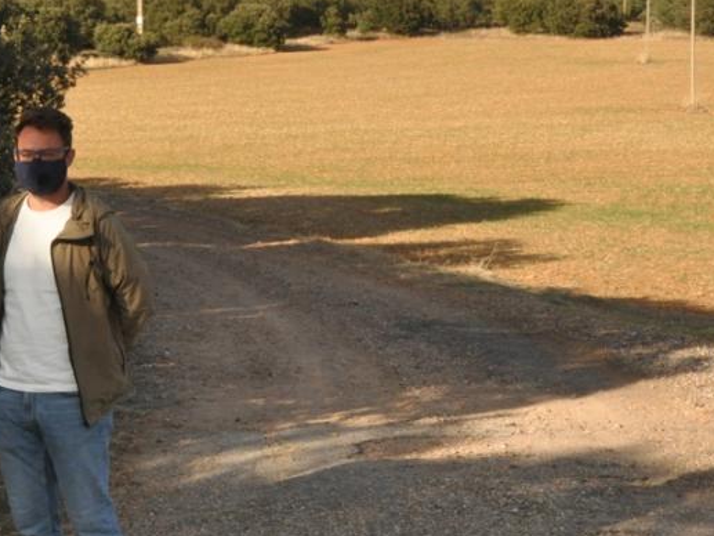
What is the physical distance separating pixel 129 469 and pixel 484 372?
403cm

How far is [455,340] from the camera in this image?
1349cm

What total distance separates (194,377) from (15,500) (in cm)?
624

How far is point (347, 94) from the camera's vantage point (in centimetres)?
6877

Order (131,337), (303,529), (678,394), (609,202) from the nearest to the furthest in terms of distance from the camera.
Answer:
(131,337) → (303,529) → (678,394) → (609,202)

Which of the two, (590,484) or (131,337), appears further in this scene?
(590,484)

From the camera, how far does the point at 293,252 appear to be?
67.8 feet

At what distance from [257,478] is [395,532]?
4.53 feet

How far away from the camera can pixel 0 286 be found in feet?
17.6

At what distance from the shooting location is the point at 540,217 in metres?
27.7

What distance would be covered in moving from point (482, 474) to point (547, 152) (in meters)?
36.6

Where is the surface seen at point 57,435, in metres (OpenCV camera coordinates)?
(-1.14, 0.64, 5.29)

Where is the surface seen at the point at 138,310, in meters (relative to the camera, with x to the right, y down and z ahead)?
(-0.83, 0.16, 5.35)

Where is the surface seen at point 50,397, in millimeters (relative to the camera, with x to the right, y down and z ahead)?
(-1161, 495, 5269)

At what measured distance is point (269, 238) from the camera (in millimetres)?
22837

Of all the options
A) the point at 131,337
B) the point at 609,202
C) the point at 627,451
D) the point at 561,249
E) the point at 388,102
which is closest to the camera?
the point at 131,337

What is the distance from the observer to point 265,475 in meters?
8.70

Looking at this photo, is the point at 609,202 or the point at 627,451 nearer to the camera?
the point at 627,451

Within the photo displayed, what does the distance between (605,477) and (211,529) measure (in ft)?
8.41

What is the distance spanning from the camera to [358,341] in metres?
13.3

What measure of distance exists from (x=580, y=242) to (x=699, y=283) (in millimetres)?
4621

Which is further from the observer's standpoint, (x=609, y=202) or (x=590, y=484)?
(x=609, y=202)

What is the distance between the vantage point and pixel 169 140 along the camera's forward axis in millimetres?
49238
